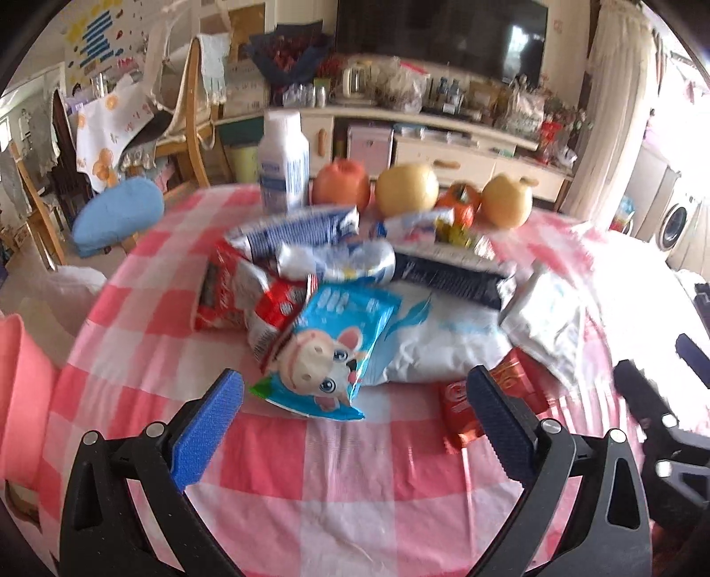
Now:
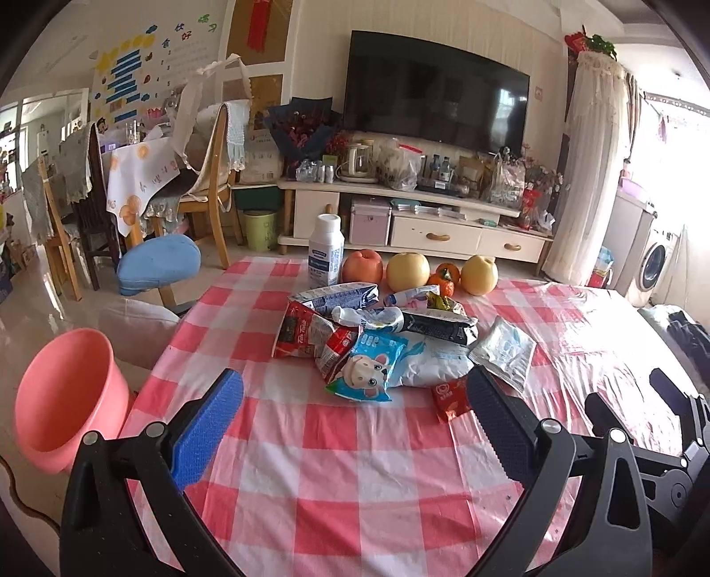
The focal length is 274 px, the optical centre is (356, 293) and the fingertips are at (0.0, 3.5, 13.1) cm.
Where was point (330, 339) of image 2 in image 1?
[260, 303]
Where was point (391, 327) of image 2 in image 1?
[371, 277]
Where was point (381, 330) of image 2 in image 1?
[355, 283]
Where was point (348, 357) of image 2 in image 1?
[291, 333]
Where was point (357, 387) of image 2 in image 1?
[302, 393]
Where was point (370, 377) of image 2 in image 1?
[325, 375]
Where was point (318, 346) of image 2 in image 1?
[249, 313]
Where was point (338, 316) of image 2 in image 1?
[279, 261]
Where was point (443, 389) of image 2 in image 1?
[458, 393]
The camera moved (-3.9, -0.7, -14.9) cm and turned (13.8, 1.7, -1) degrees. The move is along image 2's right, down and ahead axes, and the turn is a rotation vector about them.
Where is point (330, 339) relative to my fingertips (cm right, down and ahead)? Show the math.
Match in image 1: (260, 303)
Lens distortion: small
Corrected for the turn = (260, 303) rotated by (-13.8, -1.7, 1) degrees = (246, 370)
Parallax in x = 246 - 330 = -84 px
Pixels from centre = 246 - 356 = -110 px
Depth = (focal length * move right - pixels from centre * move ahead) / parallax = (274 * (-3.9) - (-110) * (-14.9)) / (-84) = (-1068.6 - 1639) / (-84) = -2707.6 / (-84) = 32.2 cm
Right of the camera = (x - centre x) * depth / focal length = (330 - 356) * 32.2 / 274 = -3.1 cm
Down from the camera = (y - centre y) * depth / focal length = (339 - 293) * 32.2 / 274 = 5.4 cm
Offset = (right, down, depth) - fingertips = (-3.1, 5.4, 32.2) - (0.0, 3.5, 13.1) = (-3.1, 1.9, 19.1) cm
Between the fingers? no
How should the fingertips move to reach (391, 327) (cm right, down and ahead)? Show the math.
Match in image 1: (371, 277)
Lens distortion: small
Corrected for the turn = (371, 277) rotated by (-13.8, -1.7, 1) degrees = (363, 344)
Parallax in x = 363 - 391 = -28 px
Pixels from centre = 363 - 356 = 7 px
Depth = (focal length * move right - pixels from centre * move ahead) / parallax = (274 * (-3.9) - 7 * (-14.9)) / (-28) = (-1068.6 - (-104.3)) / (-28) = -964.3 / (-28) = 34.4 cm
Right of the camera = (x - centre x) * depth / focal length = (391 - 356) * 34.4 / 274 = 4.4 cm
Down from the camera = (y - centre y) * depth / focal length = (327 - 293) * 34.4 / 274 = 4.3 cm
Offset = (right, down, depth) - fingertips = (4.4, 4.3, 34.4) - (0.0, 3.5, 13.1) = (4.4, 0.8, 21.3) cm
Between the fingers? no
